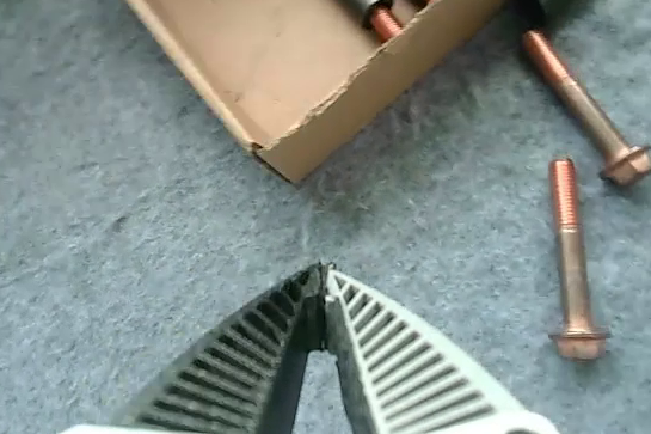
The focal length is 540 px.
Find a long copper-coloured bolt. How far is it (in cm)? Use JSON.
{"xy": [569, 255], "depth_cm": 19.8}
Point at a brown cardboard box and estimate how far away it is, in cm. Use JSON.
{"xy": [369, 87], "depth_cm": 20.1}
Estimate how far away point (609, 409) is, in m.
0.193
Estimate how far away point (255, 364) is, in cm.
9.5
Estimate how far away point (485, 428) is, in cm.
7.7
